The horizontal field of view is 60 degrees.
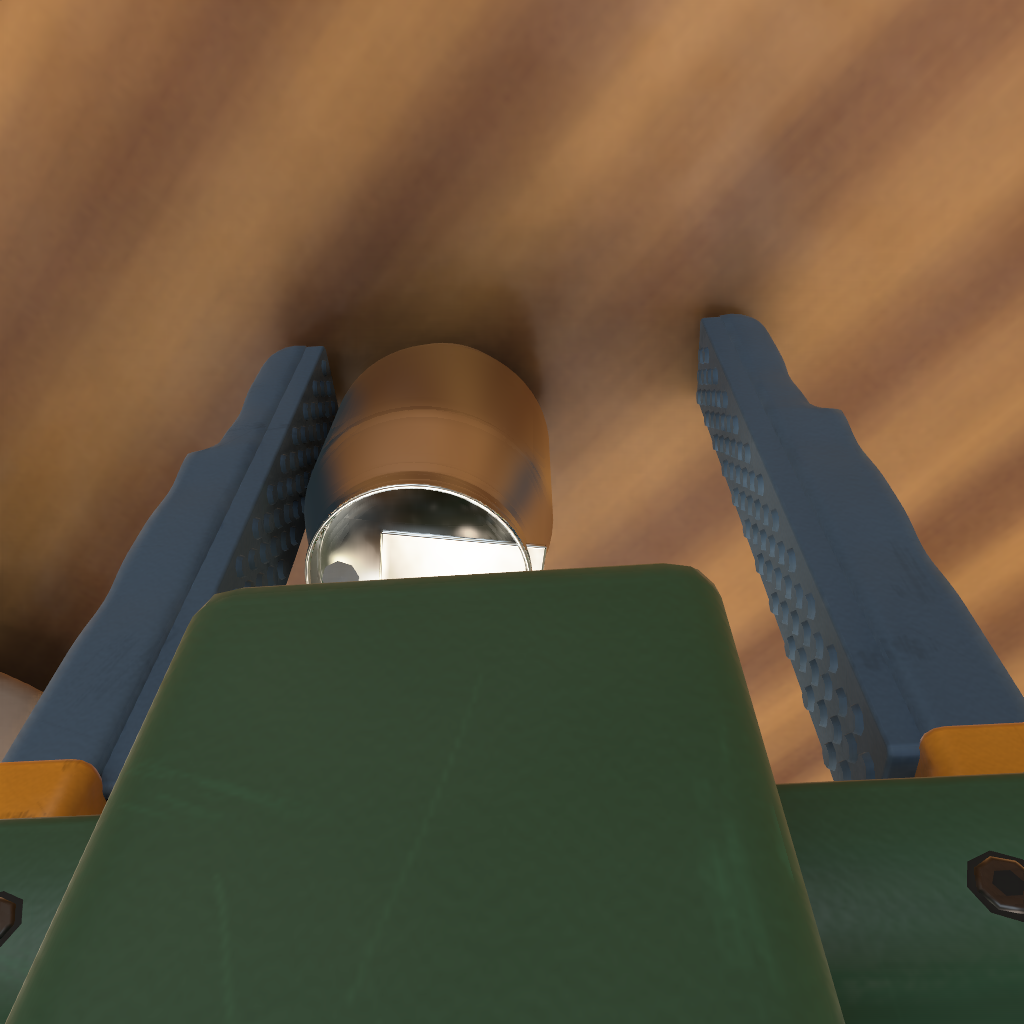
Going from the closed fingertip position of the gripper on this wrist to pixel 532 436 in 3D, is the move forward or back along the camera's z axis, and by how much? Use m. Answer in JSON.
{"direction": "back", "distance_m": 0.024}

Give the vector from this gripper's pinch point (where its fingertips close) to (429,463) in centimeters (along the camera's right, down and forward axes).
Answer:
(-1.2, 2.0, -4.3)

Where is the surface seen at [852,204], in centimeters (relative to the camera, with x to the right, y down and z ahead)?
(5.9, -5.3, 15.1)

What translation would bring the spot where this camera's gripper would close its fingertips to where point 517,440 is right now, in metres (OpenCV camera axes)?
(0.000, 0.016, -0.031)

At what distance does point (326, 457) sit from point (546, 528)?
0.035 metres

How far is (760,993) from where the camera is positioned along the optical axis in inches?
1.21

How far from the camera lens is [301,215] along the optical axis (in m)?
0.154

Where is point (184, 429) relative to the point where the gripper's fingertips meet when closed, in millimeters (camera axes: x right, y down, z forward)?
(-67, 10, 11)

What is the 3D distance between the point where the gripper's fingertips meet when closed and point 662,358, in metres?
0.028

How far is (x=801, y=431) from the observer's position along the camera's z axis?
122 mm

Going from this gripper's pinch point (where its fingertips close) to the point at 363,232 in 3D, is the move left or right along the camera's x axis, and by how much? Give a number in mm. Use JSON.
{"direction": "left", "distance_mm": 27}

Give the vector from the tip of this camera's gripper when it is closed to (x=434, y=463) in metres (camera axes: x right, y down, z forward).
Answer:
(-0.011, 0.020, -0.043)

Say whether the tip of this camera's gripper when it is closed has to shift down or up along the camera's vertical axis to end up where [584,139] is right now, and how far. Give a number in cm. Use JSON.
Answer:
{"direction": "up", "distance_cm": 3.6}

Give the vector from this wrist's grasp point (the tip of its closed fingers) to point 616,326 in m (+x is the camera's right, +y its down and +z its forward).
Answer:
(0.019, -0.008, -0.003)

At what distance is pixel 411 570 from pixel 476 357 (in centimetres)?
4.3

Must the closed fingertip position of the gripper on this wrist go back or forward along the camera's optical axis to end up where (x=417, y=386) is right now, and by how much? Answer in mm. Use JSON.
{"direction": "back", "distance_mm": 28}

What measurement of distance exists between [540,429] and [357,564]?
0.135 ft

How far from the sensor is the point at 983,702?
0.081m

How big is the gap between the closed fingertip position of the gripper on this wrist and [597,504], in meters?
0.035

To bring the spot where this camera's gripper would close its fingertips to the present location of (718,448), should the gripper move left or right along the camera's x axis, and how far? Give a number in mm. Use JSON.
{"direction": "right", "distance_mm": 34}
